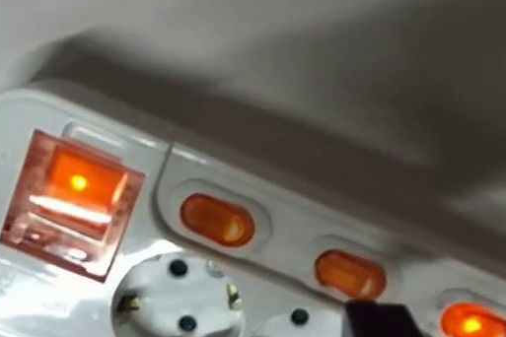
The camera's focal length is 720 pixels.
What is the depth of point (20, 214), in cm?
20.5
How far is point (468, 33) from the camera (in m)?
0.229
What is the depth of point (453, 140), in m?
0.239
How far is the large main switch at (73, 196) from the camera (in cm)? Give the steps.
Actual span ≈ 3.6 cm
Endpoints: (49, 262), (92, 148)
Span in the image = √((92 − 49)² + (262 − 148)²) = 122 px
Distance from the camera = focal length × actual span ÷ span in the image = 720 × 3.6 ÷ 122 = 21.2 cm
